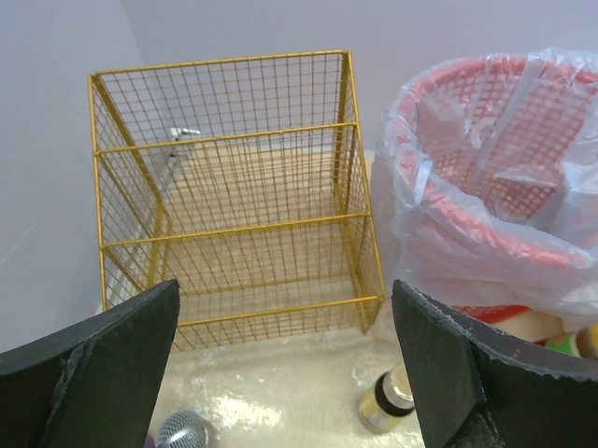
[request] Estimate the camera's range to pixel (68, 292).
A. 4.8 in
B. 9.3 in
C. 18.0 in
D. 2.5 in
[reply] C
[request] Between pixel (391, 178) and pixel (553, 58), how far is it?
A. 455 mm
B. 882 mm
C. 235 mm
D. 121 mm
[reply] C
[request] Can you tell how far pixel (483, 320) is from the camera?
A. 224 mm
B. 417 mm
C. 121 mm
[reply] B
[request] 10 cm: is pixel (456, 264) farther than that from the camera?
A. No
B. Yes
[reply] B
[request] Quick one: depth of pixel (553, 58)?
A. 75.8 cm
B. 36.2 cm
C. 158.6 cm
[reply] B
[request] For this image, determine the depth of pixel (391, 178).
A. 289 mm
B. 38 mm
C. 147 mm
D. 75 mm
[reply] A
